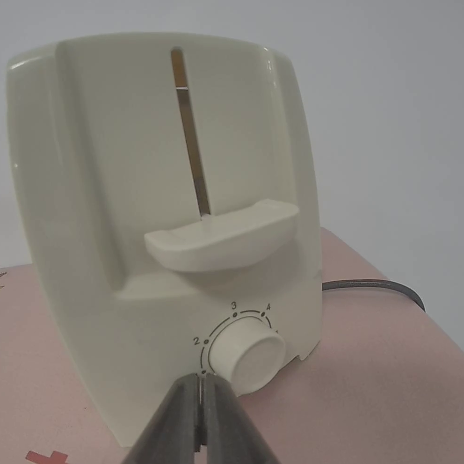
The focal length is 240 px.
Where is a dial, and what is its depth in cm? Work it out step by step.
Pixel: (246, 358)
Edges: (225, 379), (270, 328)
Apparent size = √((270 − 225)² + (379 − 328)²) = 68 px
Real size ≈ 2.5 cm
Distance from the camera = focal length × real size ÷ apparent size = 240 × 2.5 ÷ 68 = 8.8 cm
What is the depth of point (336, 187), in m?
0.324
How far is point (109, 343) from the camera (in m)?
0.076
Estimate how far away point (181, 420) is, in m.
0.065
